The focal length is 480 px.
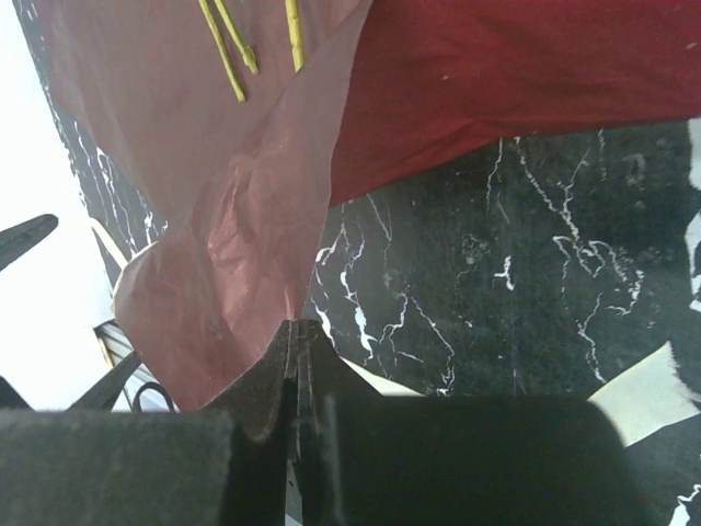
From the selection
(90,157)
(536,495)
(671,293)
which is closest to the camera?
(536,495)

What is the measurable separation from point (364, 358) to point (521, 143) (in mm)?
164

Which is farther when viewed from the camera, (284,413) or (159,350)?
(159,350)

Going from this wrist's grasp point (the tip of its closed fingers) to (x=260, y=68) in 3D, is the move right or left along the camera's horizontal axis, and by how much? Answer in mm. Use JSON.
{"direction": "left", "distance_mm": 30}

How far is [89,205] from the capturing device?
52.2 centimetres

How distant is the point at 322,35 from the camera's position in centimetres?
22.8

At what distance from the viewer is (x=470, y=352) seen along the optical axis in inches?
9.73

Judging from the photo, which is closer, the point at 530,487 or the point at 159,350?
the point at 530,487

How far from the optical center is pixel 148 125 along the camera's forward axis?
37.0cm

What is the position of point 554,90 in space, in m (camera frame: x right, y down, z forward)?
(0.072, -0.061, 0.175)

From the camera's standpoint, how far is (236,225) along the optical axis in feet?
0.523

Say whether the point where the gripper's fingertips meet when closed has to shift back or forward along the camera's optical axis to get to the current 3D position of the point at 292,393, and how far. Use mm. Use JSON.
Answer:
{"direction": "back", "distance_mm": 62}

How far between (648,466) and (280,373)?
0.621ft

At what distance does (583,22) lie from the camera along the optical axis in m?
0.160

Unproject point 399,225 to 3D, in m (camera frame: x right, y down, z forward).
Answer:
(0.024, -0.019, 0.246)

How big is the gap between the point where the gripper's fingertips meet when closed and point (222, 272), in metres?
0.032

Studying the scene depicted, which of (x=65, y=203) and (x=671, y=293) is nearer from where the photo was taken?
(x=671, y=293)

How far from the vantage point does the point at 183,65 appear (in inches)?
12.30

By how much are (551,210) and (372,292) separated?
111mm

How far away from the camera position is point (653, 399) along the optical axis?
194 mm

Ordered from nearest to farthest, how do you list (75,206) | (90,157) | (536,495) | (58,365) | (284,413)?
(536,495) → (284,413) → (90,157) → (75,206) → (58,365)

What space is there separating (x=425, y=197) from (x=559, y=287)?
2.78 inches

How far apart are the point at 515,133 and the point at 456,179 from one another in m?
0.033

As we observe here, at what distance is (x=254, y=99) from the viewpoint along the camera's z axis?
28.0 cm

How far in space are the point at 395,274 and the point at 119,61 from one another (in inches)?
11.37

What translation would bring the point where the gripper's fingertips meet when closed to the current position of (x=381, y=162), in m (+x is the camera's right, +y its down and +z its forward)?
(0.036, -0.067, 0.084)

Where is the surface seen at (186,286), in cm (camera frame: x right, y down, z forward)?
(-6.2, 0.9, 17.3)
